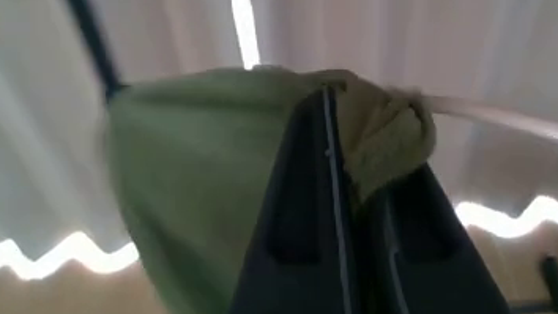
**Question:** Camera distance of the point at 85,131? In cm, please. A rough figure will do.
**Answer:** 97 centimetres

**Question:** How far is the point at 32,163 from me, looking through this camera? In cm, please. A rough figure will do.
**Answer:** 105 centimetres

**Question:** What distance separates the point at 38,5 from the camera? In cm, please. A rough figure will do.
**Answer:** 75 centimetres

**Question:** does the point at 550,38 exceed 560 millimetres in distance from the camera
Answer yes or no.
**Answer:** Yes

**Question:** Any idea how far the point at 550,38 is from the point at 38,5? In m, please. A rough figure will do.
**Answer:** 0.81 metres

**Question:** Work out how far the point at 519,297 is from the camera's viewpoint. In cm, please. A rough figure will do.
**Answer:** 114 centimetres

